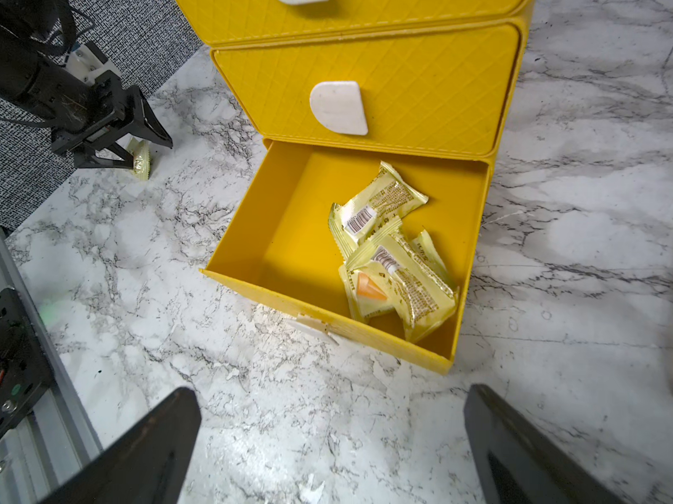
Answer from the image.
(1) Am I, at my fingertips, closer than 2.2 inches to the stored cookies at [392, 257]?
[A] Yes [B] No
Solution: B
(2) Estimate the left/right move needed to align the gripper with the bottom drawer at [282, 219].
[A] right by 2.1 inches [B] left by 2.1 inches
Solution: B
